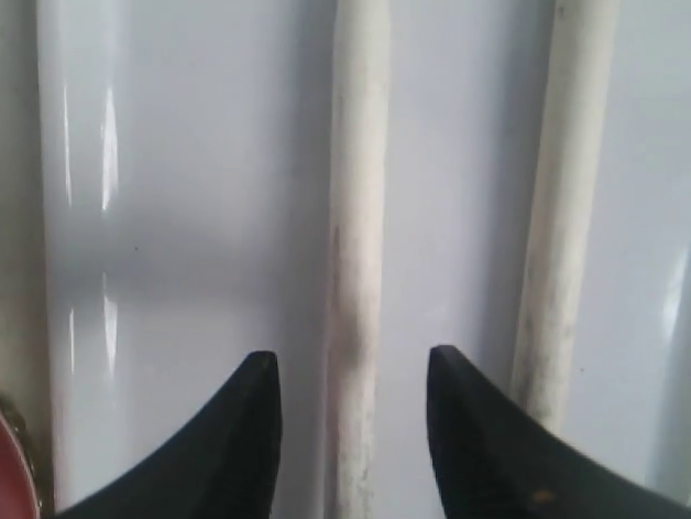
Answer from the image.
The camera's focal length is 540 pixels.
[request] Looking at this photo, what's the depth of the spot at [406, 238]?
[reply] Approximately 15.8 cm.
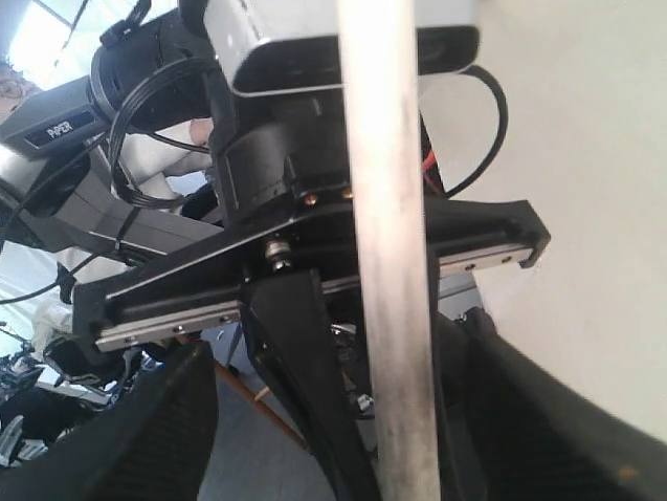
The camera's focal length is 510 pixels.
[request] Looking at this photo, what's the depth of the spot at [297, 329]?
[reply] Approximately 13.7 cm.
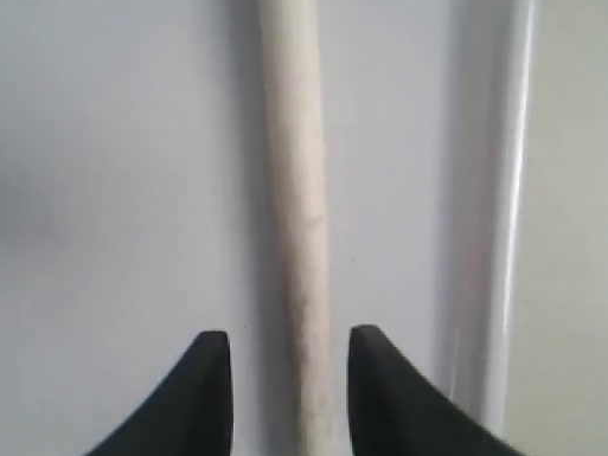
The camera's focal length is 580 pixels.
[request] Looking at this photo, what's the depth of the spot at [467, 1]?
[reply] Approximately 15.9 cm.
